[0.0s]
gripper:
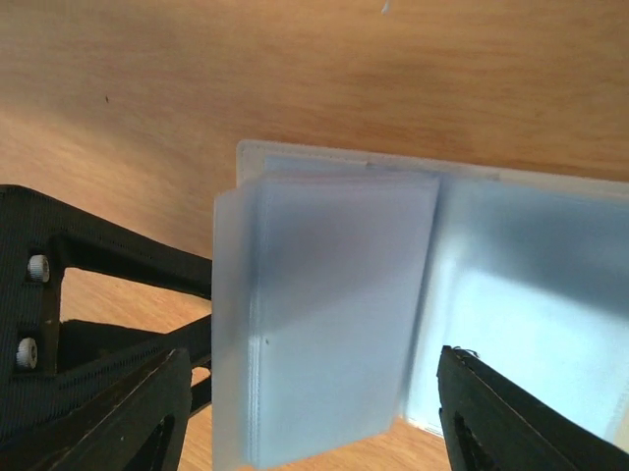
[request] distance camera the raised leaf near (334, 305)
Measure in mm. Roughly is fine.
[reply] 117
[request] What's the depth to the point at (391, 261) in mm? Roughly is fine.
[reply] 124
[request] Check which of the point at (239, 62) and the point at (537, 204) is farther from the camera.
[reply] point at (239, 62)
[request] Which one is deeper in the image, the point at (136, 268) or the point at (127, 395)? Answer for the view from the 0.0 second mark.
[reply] point at (136, 268)
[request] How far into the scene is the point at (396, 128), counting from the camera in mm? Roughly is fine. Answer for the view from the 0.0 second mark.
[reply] 132
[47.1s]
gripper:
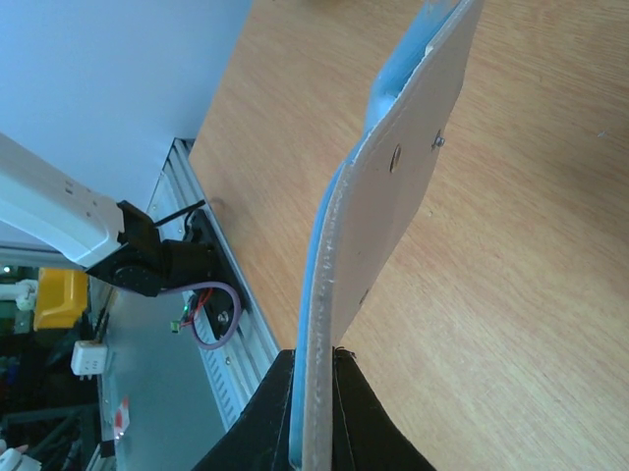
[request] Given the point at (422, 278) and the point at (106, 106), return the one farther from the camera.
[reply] point at (106, 106)
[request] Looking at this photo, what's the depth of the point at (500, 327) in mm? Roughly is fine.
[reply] 227
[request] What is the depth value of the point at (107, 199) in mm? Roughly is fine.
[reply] 410
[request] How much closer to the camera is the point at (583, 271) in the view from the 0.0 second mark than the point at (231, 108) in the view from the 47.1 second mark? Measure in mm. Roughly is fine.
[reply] 442
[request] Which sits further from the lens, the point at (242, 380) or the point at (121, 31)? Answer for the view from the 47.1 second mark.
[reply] point at (121, 31)
